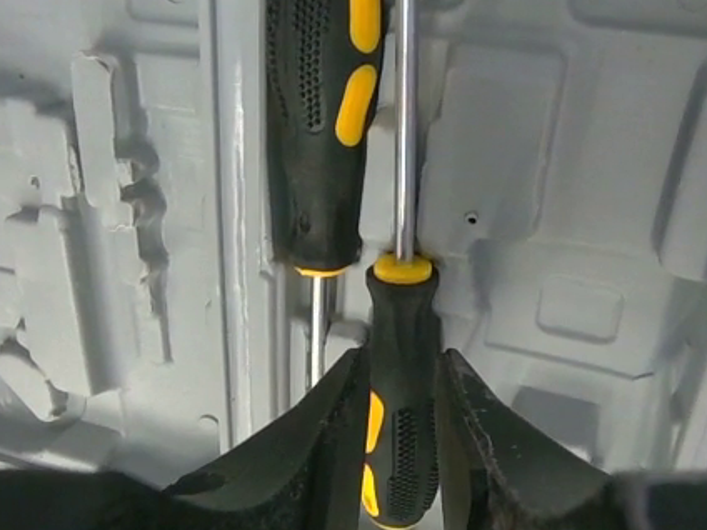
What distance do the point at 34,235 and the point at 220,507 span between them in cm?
19.1

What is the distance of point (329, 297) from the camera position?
0.18 m

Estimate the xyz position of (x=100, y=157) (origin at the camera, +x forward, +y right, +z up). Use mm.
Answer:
(188, -70, 30)

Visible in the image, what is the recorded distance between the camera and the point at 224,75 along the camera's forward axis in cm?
16.6

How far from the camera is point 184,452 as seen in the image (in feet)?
0.77

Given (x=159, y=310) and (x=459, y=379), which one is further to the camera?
(x=159, y=310)

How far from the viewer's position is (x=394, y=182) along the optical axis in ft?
0.51

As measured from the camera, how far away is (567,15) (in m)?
0.13

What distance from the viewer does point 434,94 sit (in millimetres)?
145

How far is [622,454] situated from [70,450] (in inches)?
7.70

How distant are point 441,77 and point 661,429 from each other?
101 mm

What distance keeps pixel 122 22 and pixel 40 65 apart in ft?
0.10

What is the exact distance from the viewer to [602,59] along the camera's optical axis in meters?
0.13

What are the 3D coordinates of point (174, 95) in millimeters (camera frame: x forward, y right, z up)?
(181, -48, 46)

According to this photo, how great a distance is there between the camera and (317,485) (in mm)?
72

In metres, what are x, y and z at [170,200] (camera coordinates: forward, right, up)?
(0.197, -0.053, 0.019)

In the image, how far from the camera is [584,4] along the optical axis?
0.13m

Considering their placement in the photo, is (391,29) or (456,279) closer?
(391,29)

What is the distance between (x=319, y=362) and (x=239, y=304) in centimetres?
2.7

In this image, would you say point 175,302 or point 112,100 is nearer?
point 112,100

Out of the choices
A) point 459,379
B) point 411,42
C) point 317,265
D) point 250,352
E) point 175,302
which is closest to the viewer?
point 459,379

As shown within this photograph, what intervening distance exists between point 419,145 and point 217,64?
0.06m

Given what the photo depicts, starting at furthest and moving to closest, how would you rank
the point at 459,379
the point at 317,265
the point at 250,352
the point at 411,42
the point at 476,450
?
the point at 250,352
the point at 317,265
the point at 411,42
the point at 459,379
the point at 476,450
